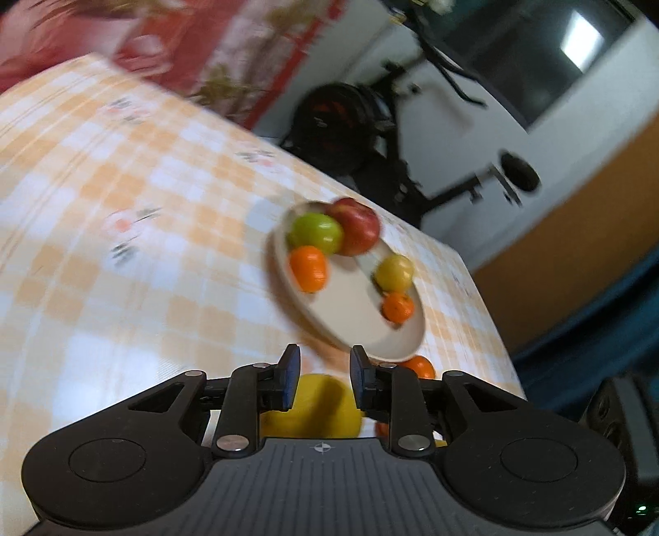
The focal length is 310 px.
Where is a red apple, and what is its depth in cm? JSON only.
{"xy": [360, 222], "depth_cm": 30.9}
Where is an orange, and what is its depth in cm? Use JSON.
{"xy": [307, 261], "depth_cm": 25.4}
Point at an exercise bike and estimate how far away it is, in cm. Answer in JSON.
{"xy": [340, 121], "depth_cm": 126.1}
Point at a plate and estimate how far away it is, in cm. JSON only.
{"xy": [344, 311], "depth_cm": 29.5}
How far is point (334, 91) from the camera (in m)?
1.24
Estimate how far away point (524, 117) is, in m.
1.13
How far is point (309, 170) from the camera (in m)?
0.45
